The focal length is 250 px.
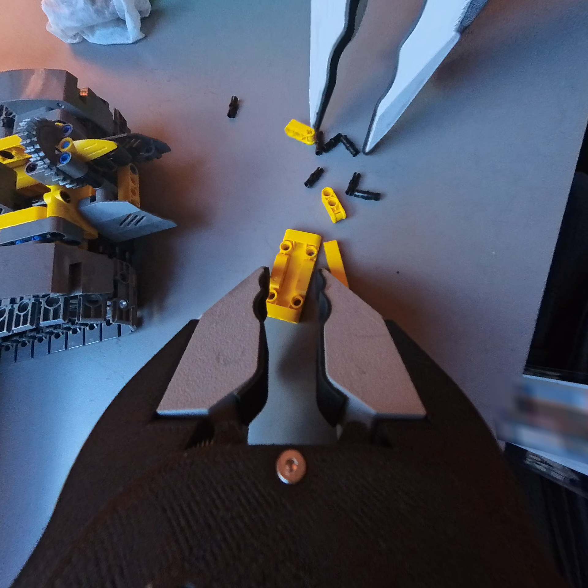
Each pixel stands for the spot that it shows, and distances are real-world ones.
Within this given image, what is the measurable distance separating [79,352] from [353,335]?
0.18 meters

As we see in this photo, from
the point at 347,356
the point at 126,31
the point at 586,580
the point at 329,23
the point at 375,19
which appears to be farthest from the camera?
the point at 126,31

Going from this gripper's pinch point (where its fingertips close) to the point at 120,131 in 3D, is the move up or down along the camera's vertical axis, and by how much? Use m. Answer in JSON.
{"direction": "up", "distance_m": 0.098}

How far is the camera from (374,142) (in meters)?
0.16

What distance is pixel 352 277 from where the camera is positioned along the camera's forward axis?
0.15 metres

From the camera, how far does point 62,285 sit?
10.8cm

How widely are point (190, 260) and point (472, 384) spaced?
0.18 meters

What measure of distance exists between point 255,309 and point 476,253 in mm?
136

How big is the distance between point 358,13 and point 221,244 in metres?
0.17

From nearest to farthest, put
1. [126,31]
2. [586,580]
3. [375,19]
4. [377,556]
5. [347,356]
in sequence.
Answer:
[377,556]
[347,356]
[586,580]
[375,19]
[126,31]

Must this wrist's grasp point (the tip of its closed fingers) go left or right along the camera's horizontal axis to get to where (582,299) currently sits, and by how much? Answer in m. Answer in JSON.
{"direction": "right", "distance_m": 0.230}

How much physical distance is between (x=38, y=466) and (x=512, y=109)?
0.38 m

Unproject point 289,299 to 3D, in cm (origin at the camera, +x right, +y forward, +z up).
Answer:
(-0.2, 14.8, -0.3)

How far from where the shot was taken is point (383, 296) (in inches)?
5.80

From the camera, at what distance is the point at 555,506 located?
0.17m

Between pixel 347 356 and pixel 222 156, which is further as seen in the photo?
pixel 222 156

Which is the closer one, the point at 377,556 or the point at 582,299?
the point at 377,556

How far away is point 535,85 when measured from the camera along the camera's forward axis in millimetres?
169

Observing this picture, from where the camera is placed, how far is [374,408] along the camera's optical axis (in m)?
0.06

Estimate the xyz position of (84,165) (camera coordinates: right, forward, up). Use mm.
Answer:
(-98, 116, 60)

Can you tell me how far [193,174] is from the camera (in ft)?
0.61

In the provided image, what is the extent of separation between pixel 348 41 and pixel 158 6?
0.753 ft

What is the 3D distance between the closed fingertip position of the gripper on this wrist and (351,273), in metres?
0.04

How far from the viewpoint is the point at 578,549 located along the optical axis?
0.524 feet

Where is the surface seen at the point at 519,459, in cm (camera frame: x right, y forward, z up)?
(16.8, 18.3, -12.3)

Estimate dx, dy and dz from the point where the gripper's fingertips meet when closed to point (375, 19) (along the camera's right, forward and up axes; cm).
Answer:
(6.6, 4.9, 20.9)

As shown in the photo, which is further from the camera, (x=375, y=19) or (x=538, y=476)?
(x=375, y=19)
